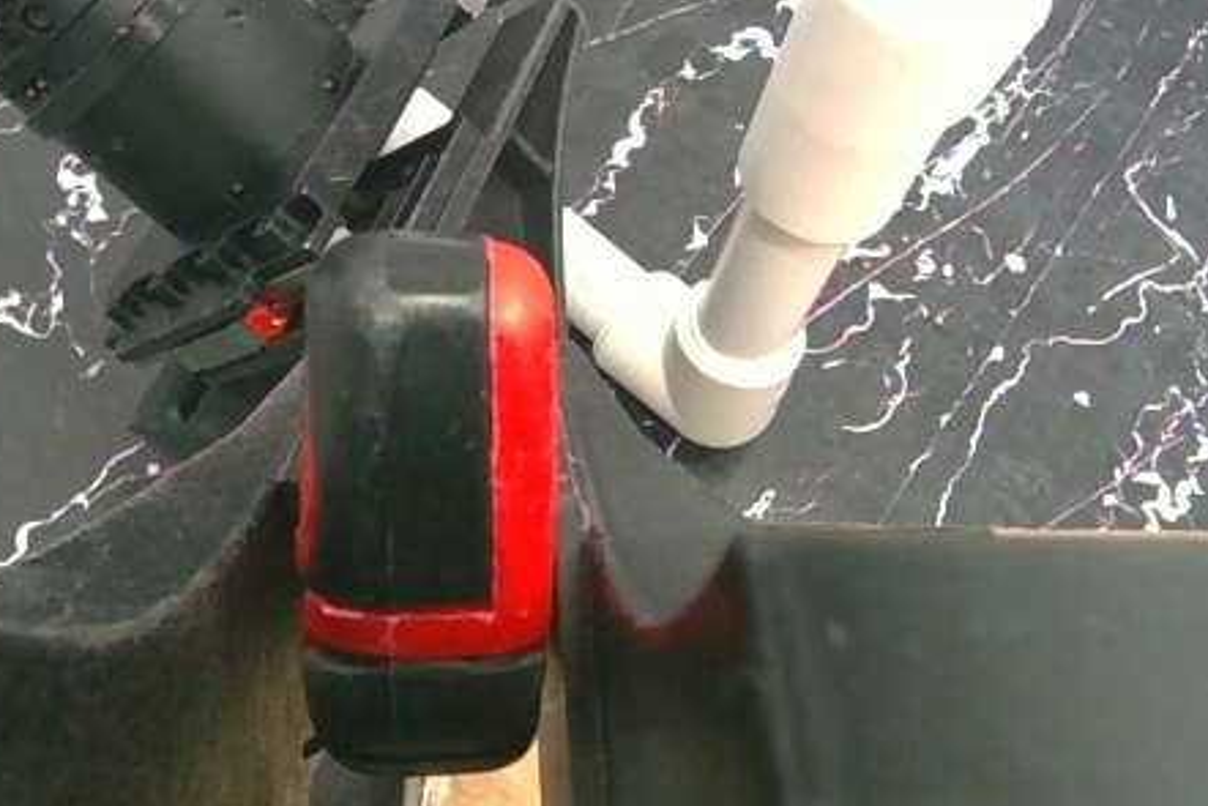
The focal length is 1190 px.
* **the red-and-black utility knife at [430, 310] physical width:** 0.02 m
* **camera depth of the red-and-black utility knife at [430, 310]:** 0.09 m
